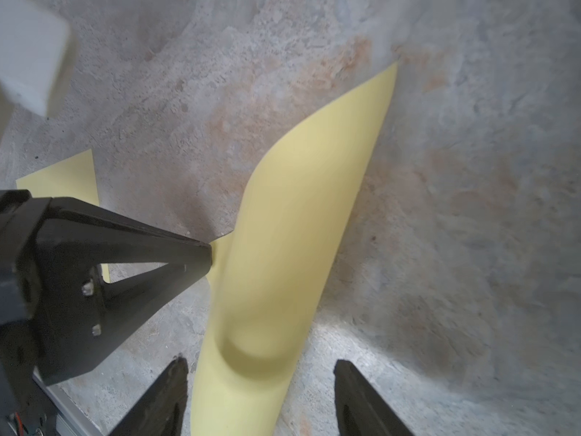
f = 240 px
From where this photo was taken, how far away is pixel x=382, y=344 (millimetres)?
Pixel x=382, y=344 sits 122 millimetres from the camera.
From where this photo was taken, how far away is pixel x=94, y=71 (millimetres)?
Pixel x=94, y=71 sits 185 millimetres from the camera.
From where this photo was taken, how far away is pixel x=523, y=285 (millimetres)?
Pixel x=523, y=285 sits 105 millimetres from the camera.
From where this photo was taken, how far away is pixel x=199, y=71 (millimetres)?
Pixel x=199, y=71 sits 150 millimetres from the camera.
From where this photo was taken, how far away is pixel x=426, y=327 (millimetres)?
Pixel x=426, y=327 sits 116 millimetres from the camera.
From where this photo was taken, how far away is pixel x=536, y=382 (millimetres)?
Pixel x=536, y=382 sits 105 millimetres from the camera.
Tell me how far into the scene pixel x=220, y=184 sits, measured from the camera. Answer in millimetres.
Seen from the camera, pixel x=220, y=184 lies at a depth of 149 millimetres.
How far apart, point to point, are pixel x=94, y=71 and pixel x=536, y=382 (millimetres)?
The real-world distance between pixel x=94, y=71 and pixel x=536, y=382 is approximately 315 millimetres.
